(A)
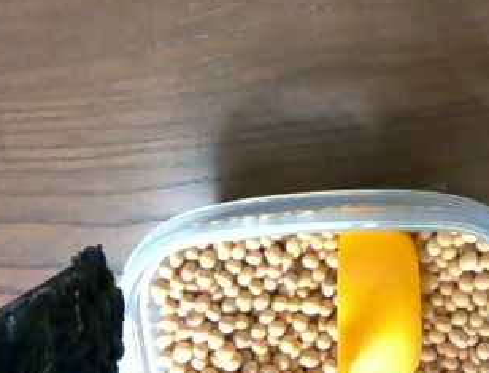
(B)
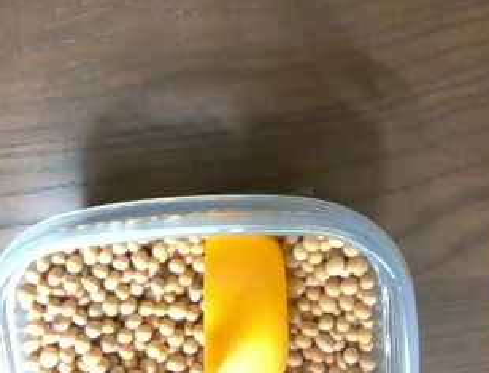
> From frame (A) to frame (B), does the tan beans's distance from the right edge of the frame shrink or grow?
grow
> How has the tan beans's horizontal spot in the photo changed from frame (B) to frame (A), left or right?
right
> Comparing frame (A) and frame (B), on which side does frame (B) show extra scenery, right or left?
right
